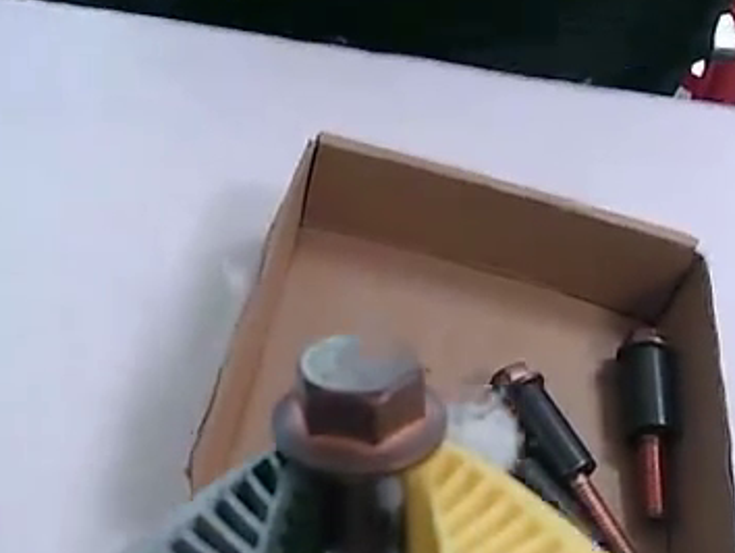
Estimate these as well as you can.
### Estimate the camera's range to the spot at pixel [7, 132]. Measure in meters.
Around 0.400 m.

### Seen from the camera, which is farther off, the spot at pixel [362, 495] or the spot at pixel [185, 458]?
The spot at pixel [185, 458].

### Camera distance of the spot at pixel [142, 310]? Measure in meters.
Around 0.344 m.

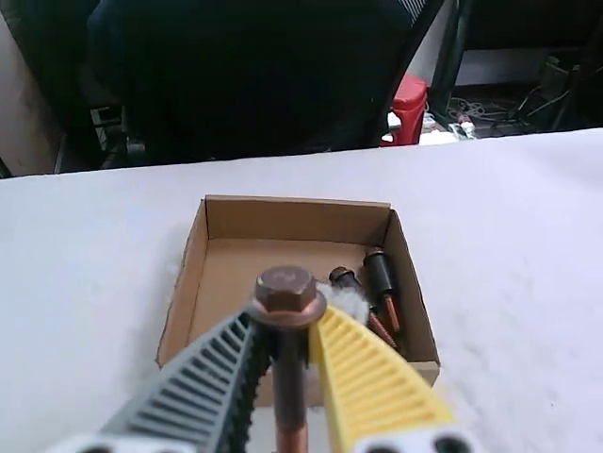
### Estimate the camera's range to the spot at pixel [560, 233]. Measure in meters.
Around 0.403 m.

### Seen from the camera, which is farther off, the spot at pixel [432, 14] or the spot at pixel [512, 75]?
The spot at pixel [512, 75].

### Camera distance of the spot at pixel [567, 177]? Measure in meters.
Around 0.481 m.

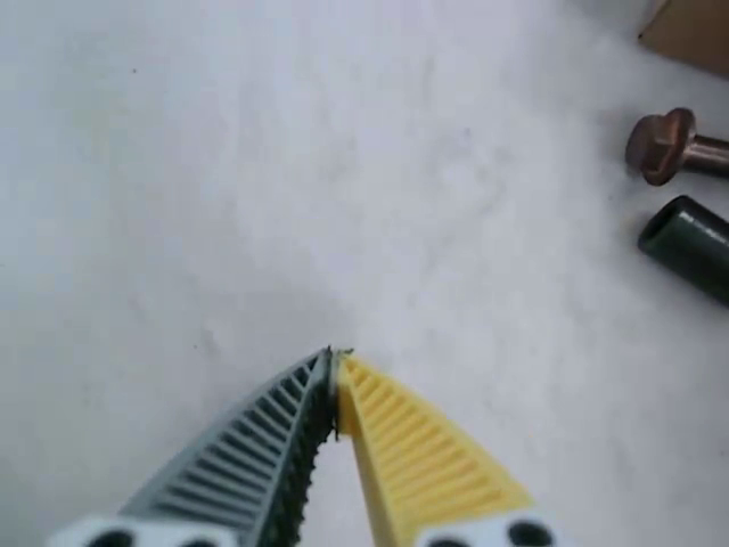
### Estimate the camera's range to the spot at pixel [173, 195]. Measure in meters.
Around 0.164 m.

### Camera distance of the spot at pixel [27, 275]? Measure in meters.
Around 0.165 m.

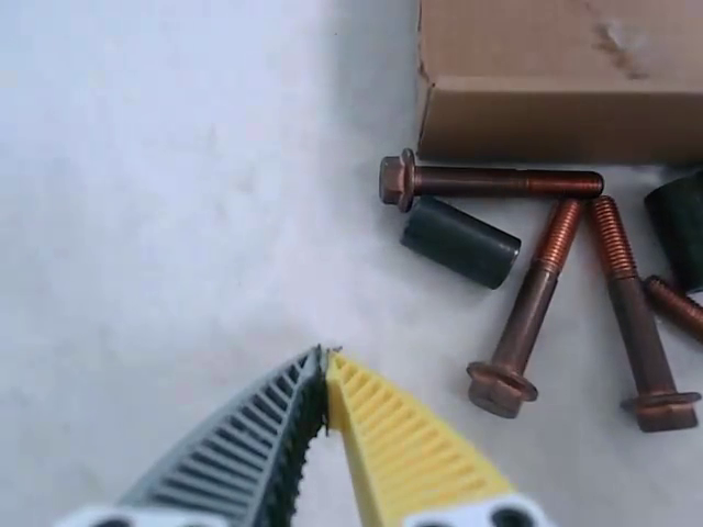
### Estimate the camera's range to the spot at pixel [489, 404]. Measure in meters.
Around 0.142 m.

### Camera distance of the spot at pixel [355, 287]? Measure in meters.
Around 0.166 m.

